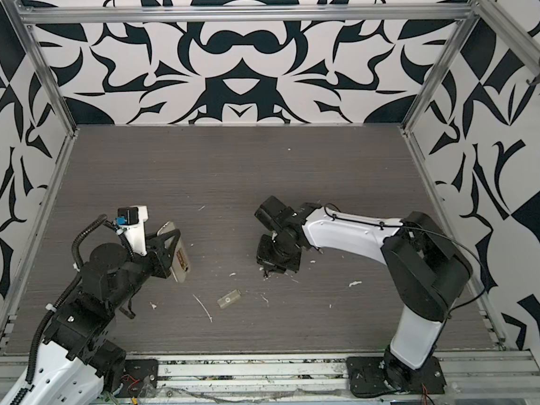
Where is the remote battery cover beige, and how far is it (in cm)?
(234, 295), 86.6 cm
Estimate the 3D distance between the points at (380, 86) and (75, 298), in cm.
105.8
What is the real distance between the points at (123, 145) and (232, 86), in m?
0.431
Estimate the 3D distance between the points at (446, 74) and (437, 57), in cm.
5.7
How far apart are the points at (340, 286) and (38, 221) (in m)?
0.863
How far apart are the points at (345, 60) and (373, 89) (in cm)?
16.3
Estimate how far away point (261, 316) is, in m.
0.842
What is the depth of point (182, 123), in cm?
126.6
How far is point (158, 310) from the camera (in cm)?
85.0
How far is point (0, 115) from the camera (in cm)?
89.3
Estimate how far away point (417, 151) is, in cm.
122.7
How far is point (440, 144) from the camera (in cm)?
111.9
